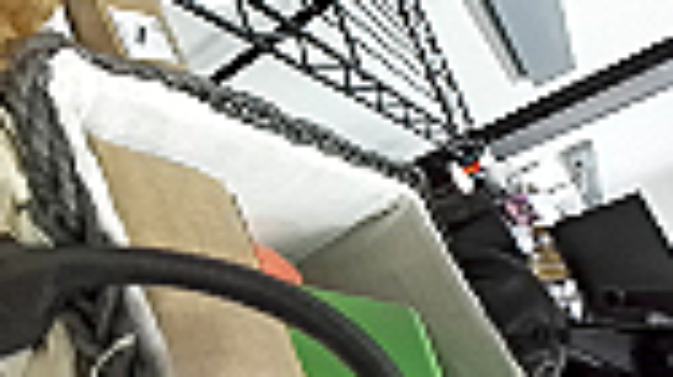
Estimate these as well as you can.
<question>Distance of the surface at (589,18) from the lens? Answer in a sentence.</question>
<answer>Along the camera's viewing axis, the surface at (589,18) is 120.7 cm out.</answer>
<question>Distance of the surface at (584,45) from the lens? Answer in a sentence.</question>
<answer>Along the camera's viewing axis, the surface at (584,45) is 132.8 cm out.</answer>
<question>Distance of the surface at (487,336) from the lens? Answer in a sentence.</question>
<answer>Along the camera's viewing axis, the surface at (487,336) is 36.9 cm out.</answer>
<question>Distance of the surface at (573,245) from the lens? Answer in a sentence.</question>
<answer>Along the camera's viewing axis, the surface at (573,245) is 199.5 cm out.</answer>
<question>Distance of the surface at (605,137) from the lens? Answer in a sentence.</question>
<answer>Along the camera's viewing axis, the surface at (605,137) is 238.3 cm out.</answer>
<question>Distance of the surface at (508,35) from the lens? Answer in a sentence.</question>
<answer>Along the camera's viewing axis, the surface at (508,35) is 109.6 cm out.</answer>
